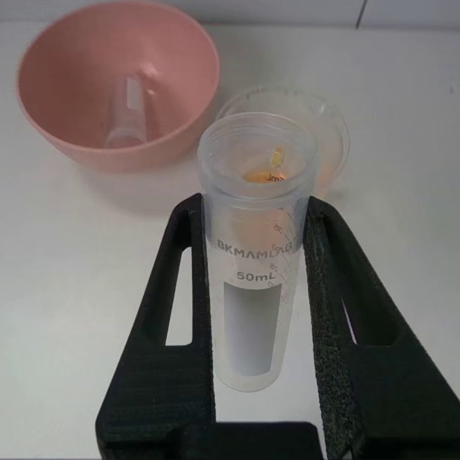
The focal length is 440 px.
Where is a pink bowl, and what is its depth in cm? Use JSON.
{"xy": [114, 40], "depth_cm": 37.1}
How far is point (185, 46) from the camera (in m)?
0.356
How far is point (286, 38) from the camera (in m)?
0.439
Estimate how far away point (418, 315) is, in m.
0.322
